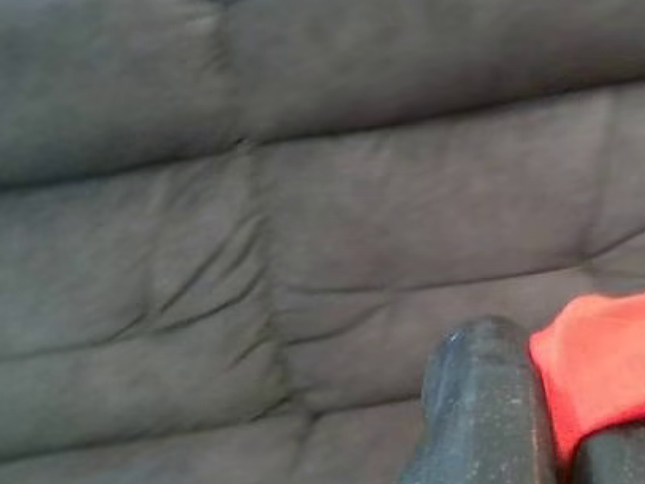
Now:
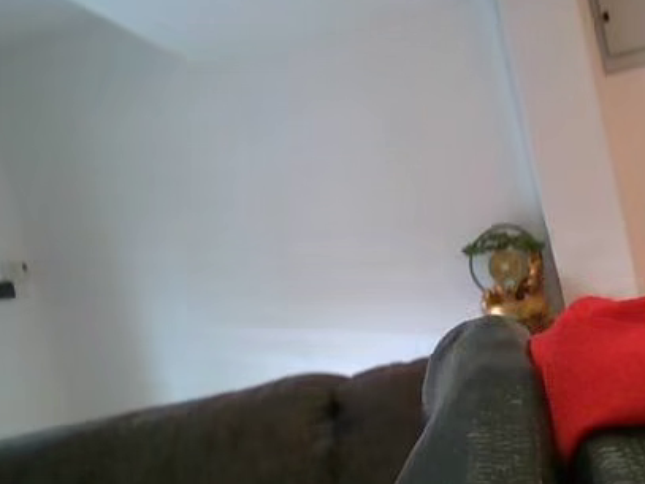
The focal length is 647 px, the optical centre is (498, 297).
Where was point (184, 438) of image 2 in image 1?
[27, 9]
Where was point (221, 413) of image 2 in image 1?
out of view
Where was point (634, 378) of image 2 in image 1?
on the gripper
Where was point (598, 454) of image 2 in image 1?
on the gripper
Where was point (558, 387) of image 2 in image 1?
on the gripper
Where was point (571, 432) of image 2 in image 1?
on the gripper
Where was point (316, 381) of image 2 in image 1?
out of view
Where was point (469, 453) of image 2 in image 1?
on the gripper
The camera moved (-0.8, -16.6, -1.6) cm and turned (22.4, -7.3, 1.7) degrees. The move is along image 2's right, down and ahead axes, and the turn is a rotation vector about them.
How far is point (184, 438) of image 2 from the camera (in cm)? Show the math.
Match in image 1: (27, 9)
Lens distortion: small
With the camera's turn undone = (27, 9) rotated by (-22.4, 7.3, -1.7) degrees = (170, 300)
Disparity in y = 300 - 438 = -138 px
Pixels from centre = 300 - 297 = 3 px
Depth = (focal length * move down - pixels from centre * move ahead) / disparity = (647 * (-16.6) - 3 * (-1.6)) / (-138) = (-10740.2 - (-4.8)) / (-138) = -10735.4 / (-138) = 77.8 cm
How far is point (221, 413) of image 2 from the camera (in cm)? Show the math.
Match in image 1: out of view, so can't triangulate
Depth by eye ≈ 78.0 cm
